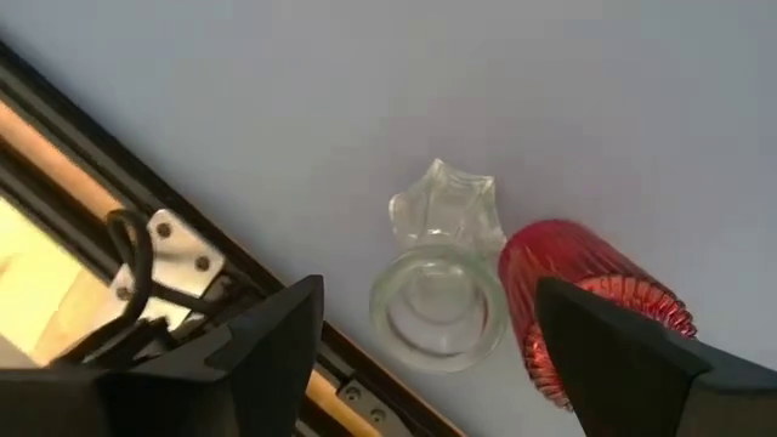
The red vase seen at 554,248: nearer than 200 mm to the end effector's fingertips?
Answer:
yes
